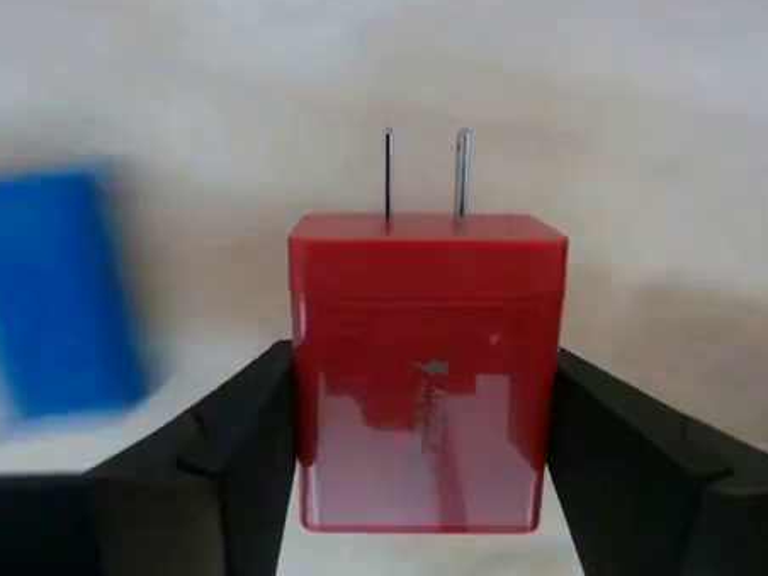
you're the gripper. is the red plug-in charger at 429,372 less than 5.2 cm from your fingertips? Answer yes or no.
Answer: yes
